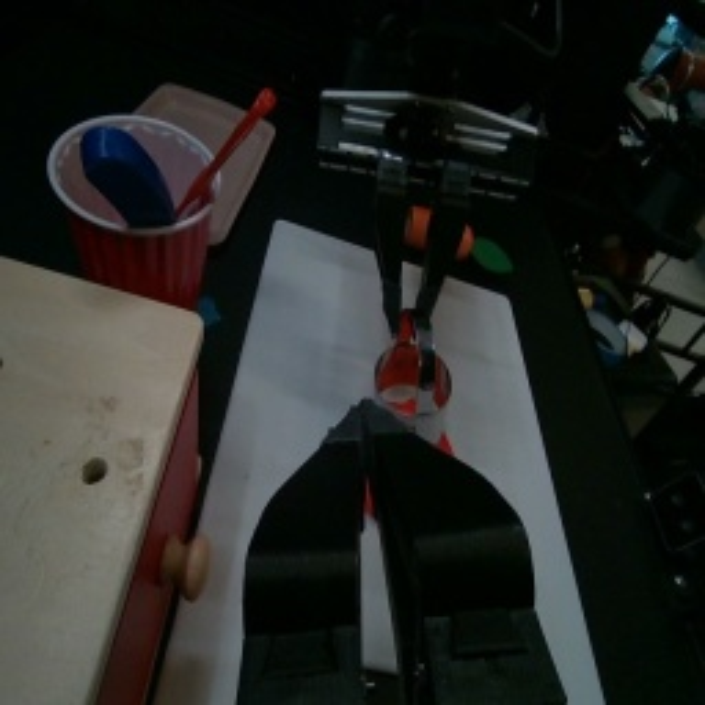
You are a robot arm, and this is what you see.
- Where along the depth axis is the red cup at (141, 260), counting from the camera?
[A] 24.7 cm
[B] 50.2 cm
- [A] 24.7 cm
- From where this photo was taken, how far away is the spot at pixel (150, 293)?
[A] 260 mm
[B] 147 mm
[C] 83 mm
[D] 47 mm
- [A] 260 mm
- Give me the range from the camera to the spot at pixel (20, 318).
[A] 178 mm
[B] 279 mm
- [A] 178 mm
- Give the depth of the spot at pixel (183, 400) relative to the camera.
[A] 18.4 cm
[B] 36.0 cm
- [A] 18.4 cm
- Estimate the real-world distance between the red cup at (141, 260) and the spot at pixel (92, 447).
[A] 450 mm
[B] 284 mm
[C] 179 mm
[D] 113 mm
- [D] 113 mm
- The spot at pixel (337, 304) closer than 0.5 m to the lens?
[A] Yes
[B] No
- [A] Yes
